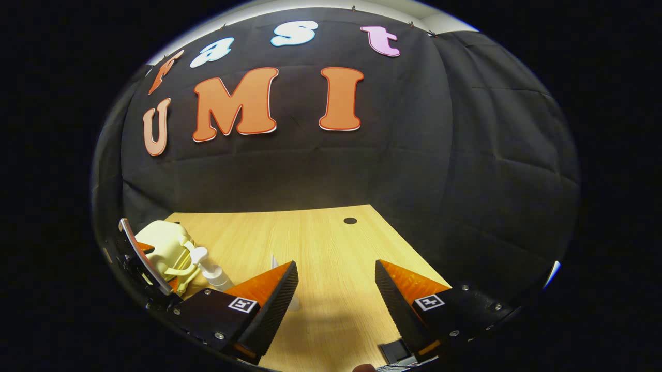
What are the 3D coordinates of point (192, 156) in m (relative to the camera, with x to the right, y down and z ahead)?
(-0.573, -0.162, 0.492)

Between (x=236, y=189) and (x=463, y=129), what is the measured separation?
97.4 centimetres

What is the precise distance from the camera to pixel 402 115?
600 mm

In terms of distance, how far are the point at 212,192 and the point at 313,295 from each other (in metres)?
0.62

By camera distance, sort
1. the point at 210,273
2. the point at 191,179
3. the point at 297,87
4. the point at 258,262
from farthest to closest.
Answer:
the point at 191,179 → the point at 297,87 → the point at 258,262 → the point at 210,273

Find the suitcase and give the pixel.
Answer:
(163,248)

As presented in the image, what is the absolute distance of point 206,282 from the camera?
10.79 inches

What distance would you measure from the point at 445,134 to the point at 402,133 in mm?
197

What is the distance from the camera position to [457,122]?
1.551ft

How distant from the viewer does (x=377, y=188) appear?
2.450 ft

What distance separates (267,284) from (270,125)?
0.56 metres

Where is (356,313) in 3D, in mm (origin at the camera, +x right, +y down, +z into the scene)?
(50, 281, 247)

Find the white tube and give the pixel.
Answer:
(294, 303)

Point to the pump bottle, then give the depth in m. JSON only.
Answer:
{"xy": [212, 270], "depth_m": 0.193}

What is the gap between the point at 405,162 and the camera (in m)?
0.70

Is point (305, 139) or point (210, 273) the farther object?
point (305, 139)

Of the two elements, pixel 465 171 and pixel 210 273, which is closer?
pixel 210 273

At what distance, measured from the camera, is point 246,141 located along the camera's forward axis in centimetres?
52.8

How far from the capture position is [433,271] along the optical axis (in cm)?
33.6

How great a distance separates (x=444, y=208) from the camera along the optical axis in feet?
2.06
